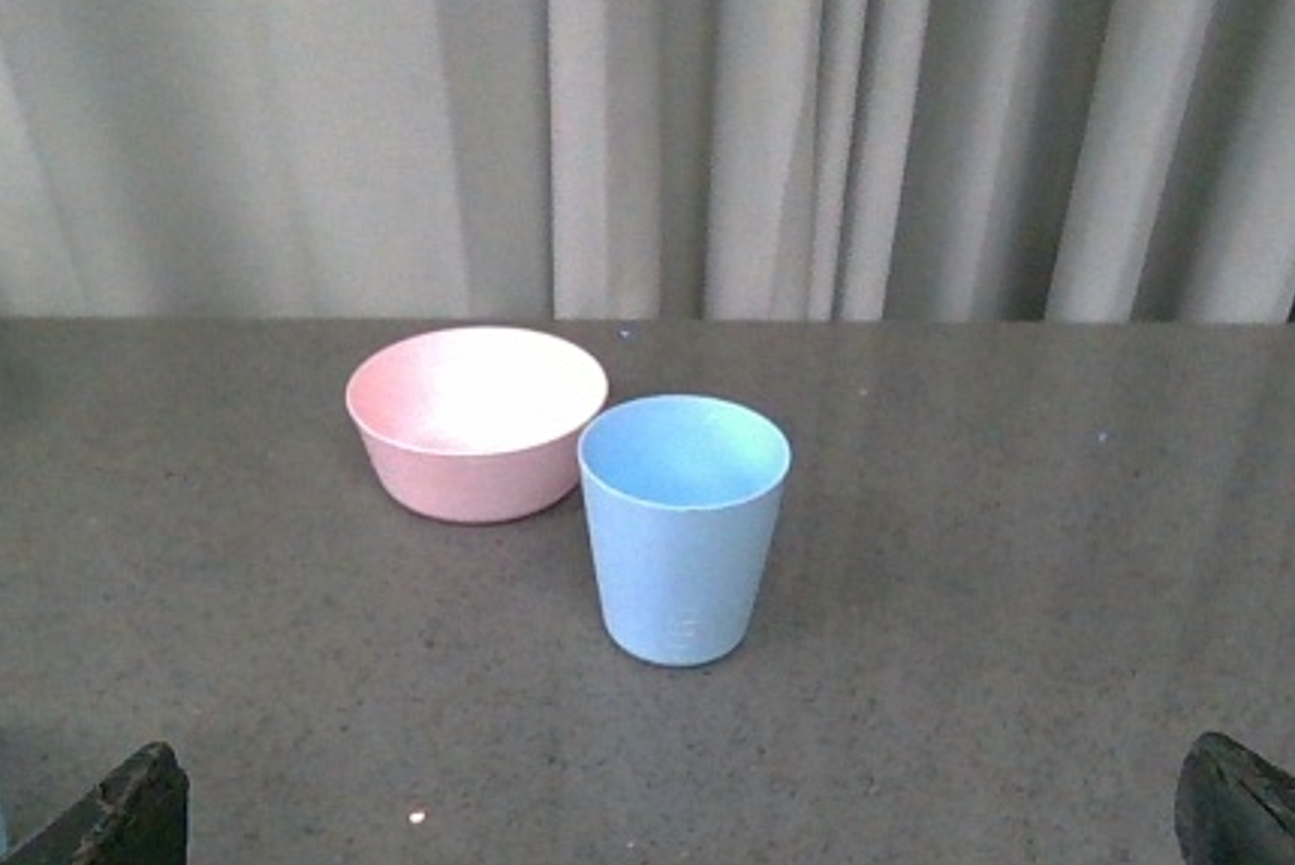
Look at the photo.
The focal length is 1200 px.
Q: The cup at pixel (682,471) — how wide is it in reality?
A: Approx. 6.8 centimeters
Q: which one is more distant the cup at pixel (682,471) or the pink bowl
A: The pink bowl
Q: Judging from the image, how far is the pink bowl at pixel (468,414) from the cup at pixel (682,471)?
A: Approx. 16.7 centimeters
